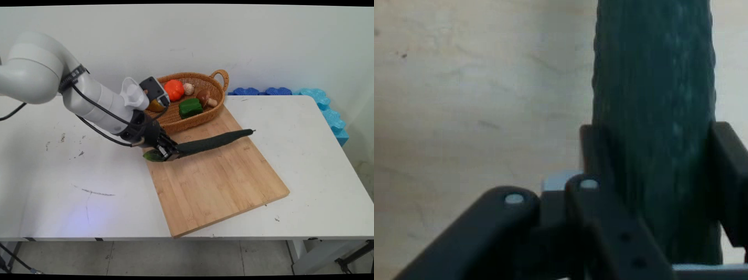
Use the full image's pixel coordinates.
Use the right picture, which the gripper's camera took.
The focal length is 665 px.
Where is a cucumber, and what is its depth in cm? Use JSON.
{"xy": [653, 31], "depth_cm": 18.9}
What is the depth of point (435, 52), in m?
0.309
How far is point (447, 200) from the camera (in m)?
0.290
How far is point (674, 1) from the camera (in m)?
0.193
